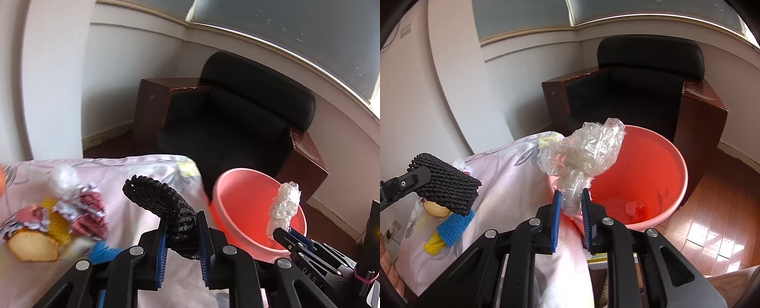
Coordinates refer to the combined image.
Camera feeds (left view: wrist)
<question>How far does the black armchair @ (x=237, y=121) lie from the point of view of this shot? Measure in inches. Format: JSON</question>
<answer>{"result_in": 42.1}</answer>
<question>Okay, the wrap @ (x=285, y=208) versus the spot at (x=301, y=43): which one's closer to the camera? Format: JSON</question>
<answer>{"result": "wrap @ (x=285, y=208)"}</answer>
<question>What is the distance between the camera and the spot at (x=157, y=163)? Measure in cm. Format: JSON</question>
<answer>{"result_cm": 35.8}</answer>
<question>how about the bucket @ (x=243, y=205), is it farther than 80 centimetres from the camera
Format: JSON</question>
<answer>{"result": false}</answer>
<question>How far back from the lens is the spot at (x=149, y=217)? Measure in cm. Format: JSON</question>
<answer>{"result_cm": 26.3}</answer>
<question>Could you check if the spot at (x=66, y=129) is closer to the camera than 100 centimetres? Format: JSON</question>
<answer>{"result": true}</answer>
